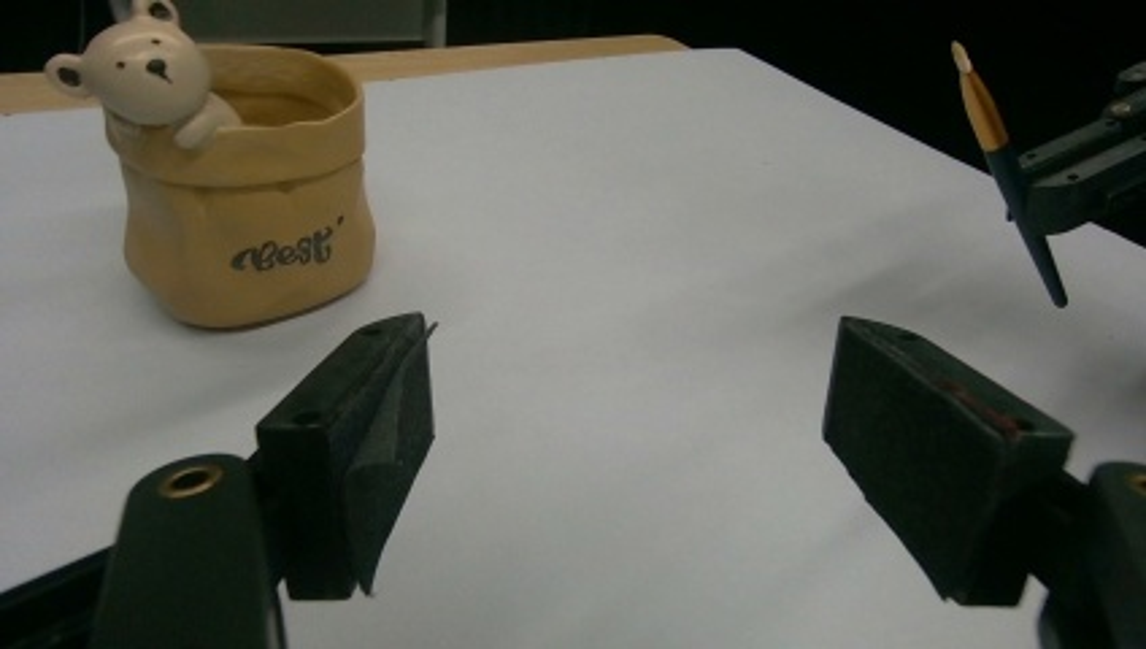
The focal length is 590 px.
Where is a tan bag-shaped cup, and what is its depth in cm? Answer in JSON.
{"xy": [250, 236], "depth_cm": 19.2}
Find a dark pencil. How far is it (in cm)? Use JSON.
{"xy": [979, 109], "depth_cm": 19.0}
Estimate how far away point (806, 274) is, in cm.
32.0
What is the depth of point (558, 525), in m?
0.18
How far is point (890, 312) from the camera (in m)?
0.31
